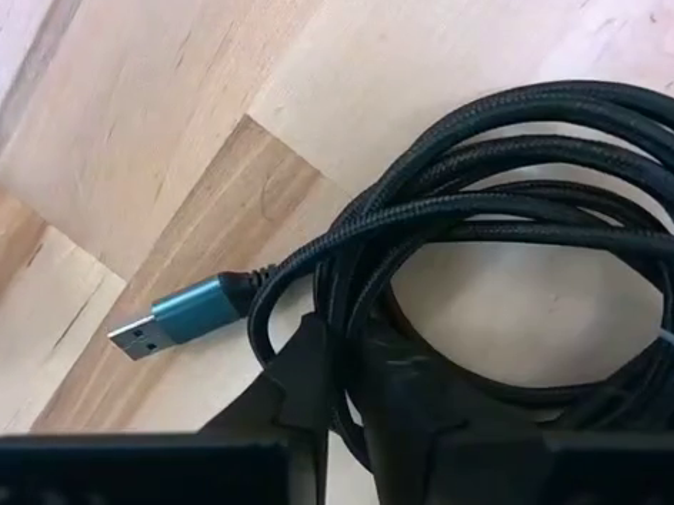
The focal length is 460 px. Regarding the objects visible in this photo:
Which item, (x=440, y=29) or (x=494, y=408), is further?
(x=440, y=29)

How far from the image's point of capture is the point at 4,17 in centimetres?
9.4

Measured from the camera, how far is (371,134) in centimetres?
9.6

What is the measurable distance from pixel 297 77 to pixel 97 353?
8.4 cm

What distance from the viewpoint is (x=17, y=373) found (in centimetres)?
11.7

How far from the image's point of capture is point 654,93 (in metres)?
0.084

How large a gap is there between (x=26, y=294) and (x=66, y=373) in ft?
0.075

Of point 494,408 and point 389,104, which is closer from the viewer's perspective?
point 494,408

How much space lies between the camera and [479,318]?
0.105 metres

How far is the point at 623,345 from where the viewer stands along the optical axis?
105 mm

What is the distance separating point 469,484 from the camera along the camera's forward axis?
48 mm

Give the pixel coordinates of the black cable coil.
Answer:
(526, 267)

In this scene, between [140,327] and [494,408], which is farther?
[140,327]

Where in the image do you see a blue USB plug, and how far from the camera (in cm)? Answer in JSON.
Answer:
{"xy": [176, 320], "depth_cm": 10.5}

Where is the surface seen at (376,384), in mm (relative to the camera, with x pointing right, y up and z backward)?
(6, -22, -79)

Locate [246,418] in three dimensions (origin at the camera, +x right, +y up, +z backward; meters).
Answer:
(-0.012, -0.022, -0.060)

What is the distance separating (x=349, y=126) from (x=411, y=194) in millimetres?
19

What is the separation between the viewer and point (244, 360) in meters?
0.111

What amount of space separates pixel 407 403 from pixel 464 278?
43mm
